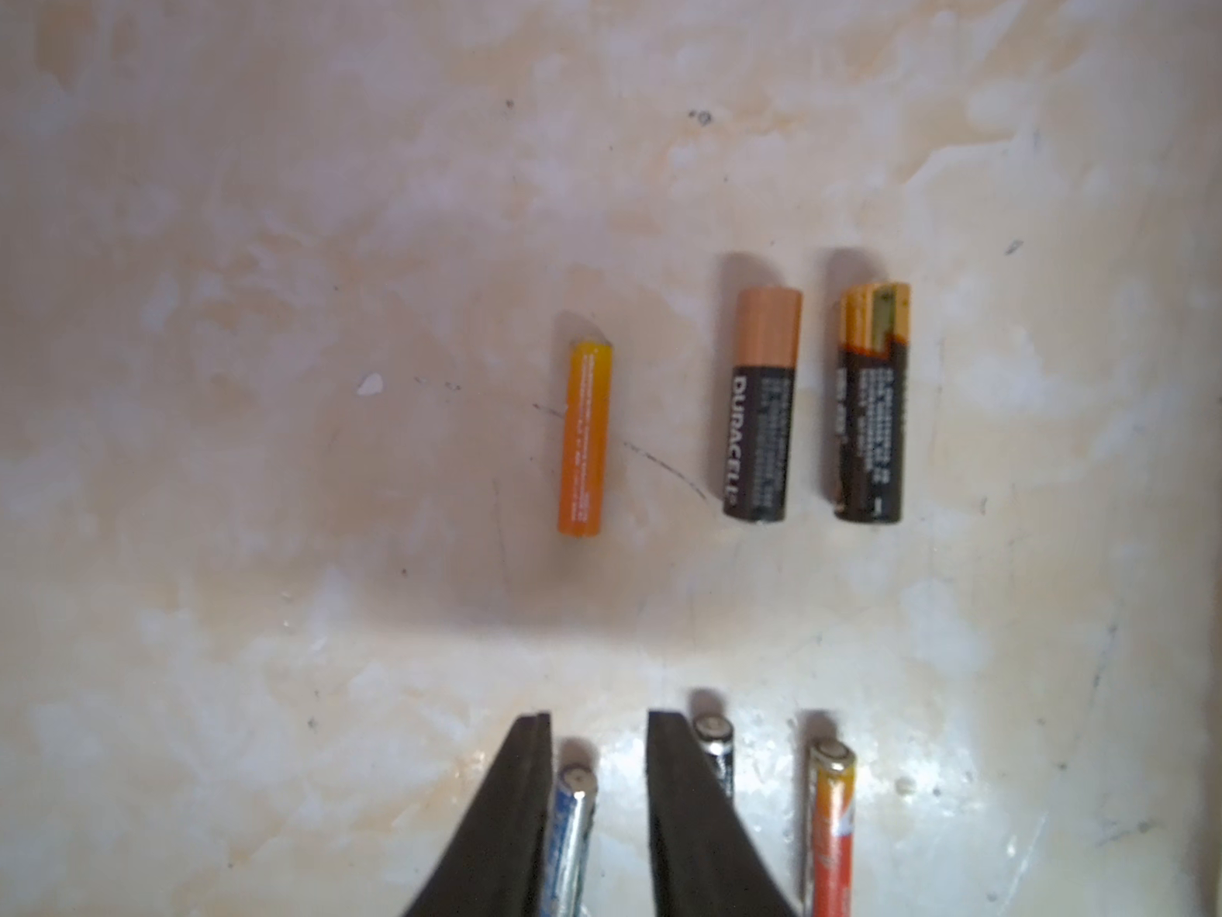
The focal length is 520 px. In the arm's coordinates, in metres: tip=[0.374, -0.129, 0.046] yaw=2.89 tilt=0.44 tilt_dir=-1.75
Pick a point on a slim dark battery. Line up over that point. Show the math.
Slim dark battery: at (874, 307)
Going straight down, the gripper lands at: (599, 655)
Offset right in the picture ≈ 0.061 m
Offset up in the picture ≈ 0.078 m
Picture right, in the arm's axes = (cos(yaw), sin(yaw)) = (cos(2.89), sin(2.89)) = (-0.969, 0.249)
Picture up, in the arm's axes = (-sin(yaw), cos(yaw)) = (-0.249, -0.969)
Move = offset right × picture right + offset up × picture up = 0.061 × (-0.969, 0.249) + 0.078 × (-0.249, -0.969) = (-0.079, -0.060) m
Goal = tip + move = (0.374, -0.129) + (-0.079, -0.060) = (0.295, -0.189) m
Length of the move = √((-0.079)² + (-0.060)²) = 0.099 m
Lined up before the move (within 0.02 m)? 0.099 ≥ 0.02, so no
